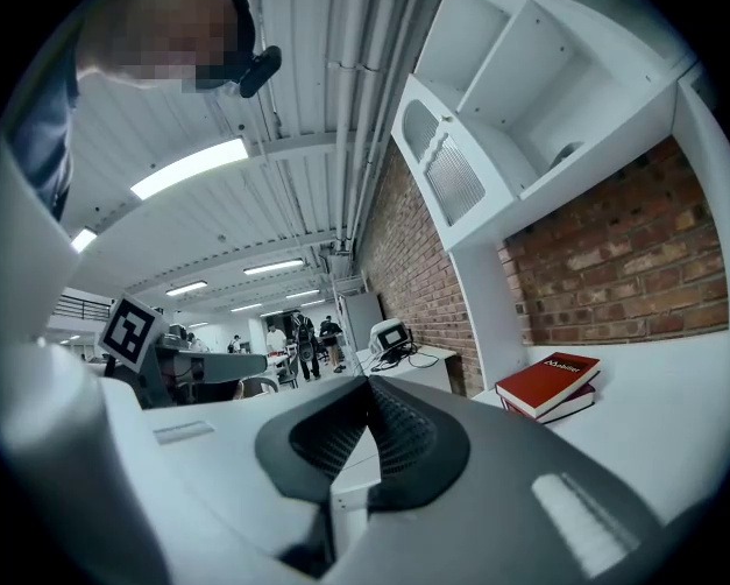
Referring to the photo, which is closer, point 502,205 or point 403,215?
point 502,205

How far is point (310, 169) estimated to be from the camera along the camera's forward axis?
1700 mm

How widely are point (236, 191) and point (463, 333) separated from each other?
104.38 inches

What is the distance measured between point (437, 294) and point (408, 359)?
19.98 inches

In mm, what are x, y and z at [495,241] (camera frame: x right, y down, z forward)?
(489, -189, 552)

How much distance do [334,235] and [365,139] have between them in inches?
80.83

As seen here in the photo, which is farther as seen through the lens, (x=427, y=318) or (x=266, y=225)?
(x=266, y=225)

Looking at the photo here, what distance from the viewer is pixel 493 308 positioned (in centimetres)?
52.4

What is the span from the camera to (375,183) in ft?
5.774

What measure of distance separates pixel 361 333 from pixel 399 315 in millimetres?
699

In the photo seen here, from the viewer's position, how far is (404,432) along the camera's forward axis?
7.0cm

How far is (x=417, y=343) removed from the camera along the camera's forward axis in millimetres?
1673

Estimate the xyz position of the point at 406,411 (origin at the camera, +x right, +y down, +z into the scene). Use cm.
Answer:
(1.9, 5.5, 7.0)

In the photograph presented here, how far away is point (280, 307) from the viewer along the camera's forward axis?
4.067 metres

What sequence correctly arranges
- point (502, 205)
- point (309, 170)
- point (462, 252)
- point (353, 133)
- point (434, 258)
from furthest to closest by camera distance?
point (309, 170) → point (353, 133) → point (434, 258) → point (462, 252) → point (502, 205)

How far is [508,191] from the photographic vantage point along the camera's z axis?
0.903ft

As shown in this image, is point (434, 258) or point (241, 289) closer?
point (434, 258)

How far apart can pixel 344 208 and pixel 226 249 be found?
229.7 centimetres

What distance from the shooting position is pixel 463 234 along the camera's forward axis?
17.67 inches

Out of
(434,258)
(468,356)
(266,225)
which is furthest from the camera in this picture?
(266,225)

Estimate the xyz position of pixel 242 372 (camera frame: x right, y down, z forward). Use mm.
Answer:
(-132, 86, 159)

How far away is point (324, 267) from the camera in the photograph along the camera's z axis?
151.67 inches

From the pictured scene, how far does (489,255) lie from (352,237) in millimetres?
2405
